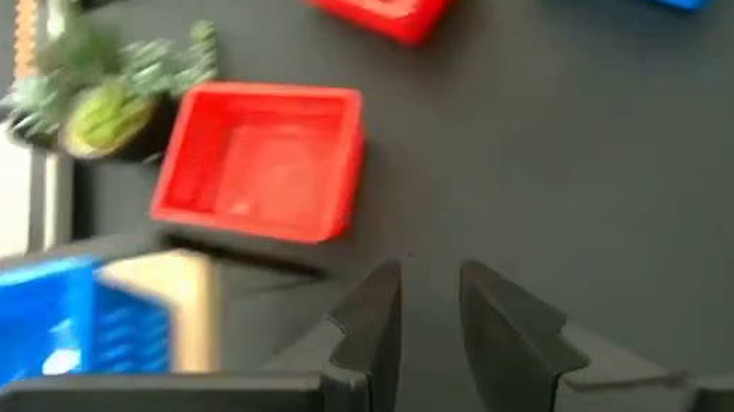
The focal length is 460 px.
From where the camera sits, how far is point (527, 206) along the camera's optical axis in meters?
0.334

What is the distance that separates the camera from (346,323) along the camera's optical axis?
72 mm

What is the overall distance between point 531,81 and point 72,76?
37.6cm

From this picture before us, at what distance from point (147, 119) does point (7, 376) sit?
0.222 metres

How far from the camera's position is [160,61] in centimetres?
40.9

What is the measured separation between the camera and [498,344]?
75 mm

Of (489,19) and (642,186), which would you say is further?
(489,19)

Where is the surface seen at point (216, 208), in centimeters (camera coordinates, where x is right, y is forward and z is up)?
(-13.4, 41.7, -0.2)

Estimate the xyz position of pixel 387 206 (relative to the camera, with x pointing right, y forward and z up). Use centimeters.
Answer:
(1.7, 36.9, 0.0)

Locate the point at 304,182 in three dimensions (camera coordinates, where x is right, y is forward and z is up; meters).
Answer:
(-0.053, 0.395, 0.020)

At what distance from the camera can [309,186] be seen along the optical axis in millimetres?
393

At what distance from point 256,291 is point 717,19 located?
415 millimetres

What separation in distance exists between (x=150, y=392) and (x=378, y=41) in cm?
40.4

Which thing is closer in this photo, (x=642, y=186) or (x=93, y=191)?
(x=642, y=186)

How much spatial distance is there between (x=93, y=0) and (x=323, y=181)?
1.244 feet

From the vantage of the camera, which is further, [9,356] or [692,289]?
[692,289]

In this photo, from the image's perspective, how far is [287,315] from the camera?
1.233 ft

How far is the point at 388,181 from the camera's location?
0.374m

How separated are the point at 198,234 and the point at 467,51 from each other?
28.5 cm

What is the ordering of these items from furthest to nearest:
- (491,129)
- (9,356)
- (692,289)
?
(491,129)
(692,289)
(9,356)

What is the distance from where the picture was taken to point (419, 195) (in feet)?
1.190

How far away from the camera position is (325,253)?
0.377 meters

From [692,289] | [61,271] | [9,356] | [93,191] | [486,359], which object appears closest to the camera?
[486,359]
